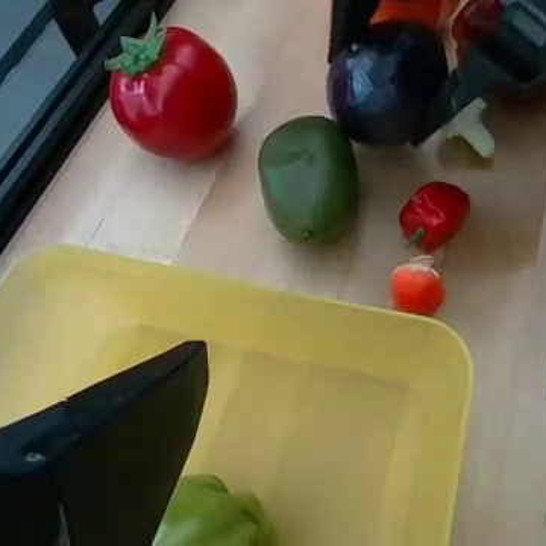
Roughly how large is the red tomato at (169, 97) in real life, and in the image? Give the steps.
True span ≈ 6.6 cm
Edge pixels: (137, 143), (209, 43)
Span in the image = sqrt((209 - 137)^2 + (143 - 43)^2) = 123 px
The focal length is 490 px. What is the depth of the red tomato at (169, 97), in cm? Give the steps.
Distance = focal length * true span / span in the image = 490 * 6.6 / 123 = 26.3 cm
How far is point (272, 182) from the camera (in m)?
0.242
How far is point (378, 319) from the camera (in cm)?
19.3
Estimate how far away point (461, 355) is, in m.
0.176
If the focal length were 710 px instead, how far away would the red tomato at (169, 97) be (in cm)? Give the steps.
Distance = focal length * true span / span in the image = 710 * 6.6 / 123 = 38.1 cm
